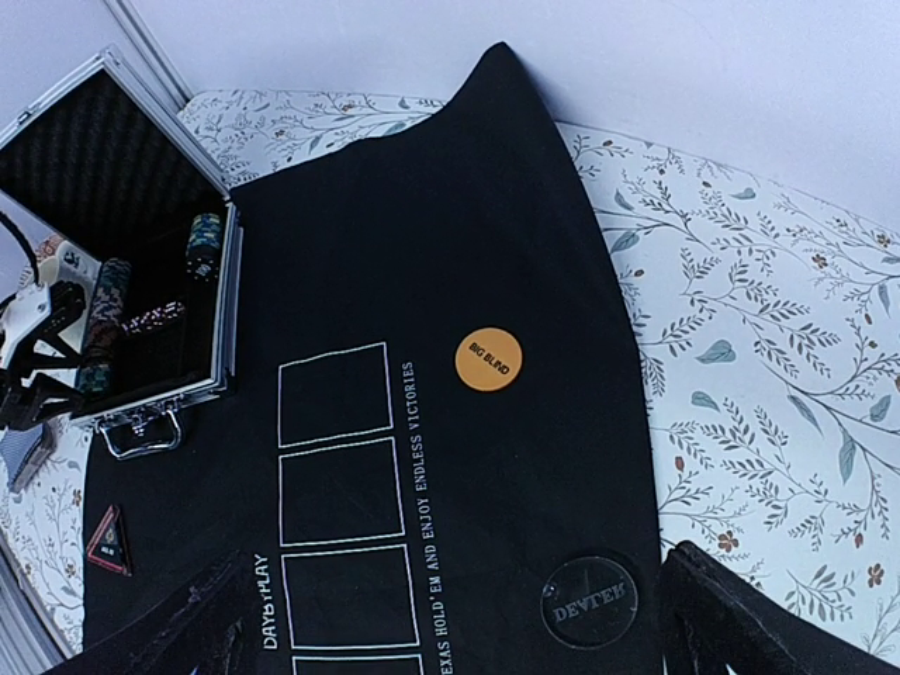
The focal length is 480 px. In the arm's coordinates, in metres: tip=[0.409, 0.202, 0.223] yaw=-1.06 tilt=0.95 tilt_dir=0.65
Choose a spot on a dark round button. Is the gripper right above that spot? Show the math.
Dark round button: at (588, 603)
Spot straight below the gripper: (524, 572)
Gap right in the image: about 0.038 m
Gap up in the image: about -0.024 m
Image right, in the arm's axes = (cos(yaw), sin(yaw)) = (cos(-1.06), sin(-1.06)) = (0.489, -0.872)
Image up, in the arm's axes = (-sin(yaw), cos(yaw)) = (0.872, 0.489)
Move = gap right * image right + gap up * image up = 0.038 * (0.489, -0.872) + (-0.024) * (0.872, 0.489) = (-0.002, -0.045) m
New position = tip + move = (0.409, 0.202) + (-0.002, -0.045) = (0.407, 0.157) m
Length of the move = sqrt((-0.002)^2 + (-0.045)^2) = 0.045 m
Lined up (within 0.02 m)? 0.045 >= 0.02, so no
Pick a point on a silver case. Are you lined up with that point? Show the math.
Silver case: at (138, 414)
Spot straight below the gripper: (524, 572)
Gap right in the image: about -0.323 m
Gap up in the image: about 0.115 m
Image right, in the arm's axes = (cos(yaw), sin(yaw)) = (cos(-1.06), sin(-1.06)) = (0.489, -0.872)
Image up, in the arm's axes = (-sin(yaw), cos(yaw)) = (0.872, 0.489)
Move = gap right * image right + gap up * image up = -0.323 * (0.489, -0.872) + 0.115 * (0.872, 0.489) = (-0.058, 0.338) m
New position = tip + move = (0.409, 0.202) + (-0.058, 0.338) = (0.351, 0.540) m
Length of the move = sqrt((-0.058)^2 + 0.338^2) = 0.343 m
Lined up (within 0.02 m)? 0.343 >= 0.02, so no
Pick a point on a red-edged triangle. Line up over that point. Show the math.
Red-edged triangle: at (107, 549)
Spot straight below the gripper: (524, 572)
Gap right in the image: about -0.368 m
Gap up in the image: about -0.009 m (measured parallel to the ground, though from here the point appears above the landing spot)
Image right, in the arm's axes = (cos(yaw), sin(yaw)) = (cos(-1.06), sin(-1.06)) = (0.489, -0.872)
Image up, in the arm's axes = (-sin(yaw), cos(yaw)) = (0.872, 0.489)
Move = gap right * image right + gap up * image up = -0.368 * (0.489, -0.872) + (-0.009) * (0.872, 0.489) = (-0.188, 0.316) m
New position = tip + move = (0.409, 0.202) + (-0.188, 0.316) = (0.221, 0.518) m
Length of the move = sqrt((-0.188)^2 + 0.316^2) = 0.368 m
Lined up before the move (within 0.02 m)? 0.368 >= 0.02, so no
